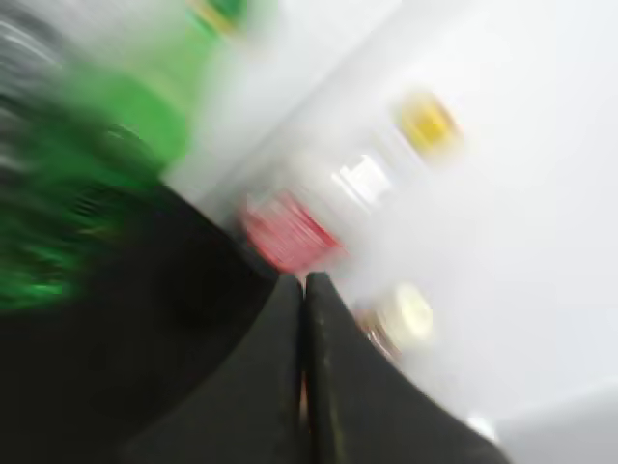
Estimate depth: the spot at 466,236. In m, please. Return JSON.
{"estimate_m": 0.352}
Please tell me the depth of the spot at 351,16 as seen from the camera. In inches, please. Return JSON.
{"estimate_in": 11.2}
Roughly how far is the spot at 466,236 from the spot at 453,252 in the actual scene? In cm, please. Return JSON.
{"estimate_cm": 1.9}
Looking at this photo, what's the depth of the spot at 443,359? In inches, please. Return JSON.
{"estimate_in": 17.1}
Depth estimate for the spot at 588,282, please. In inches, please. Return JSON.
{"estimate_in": 13.8}
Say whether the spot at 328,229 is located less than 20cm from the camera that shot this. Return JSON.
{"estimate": false}
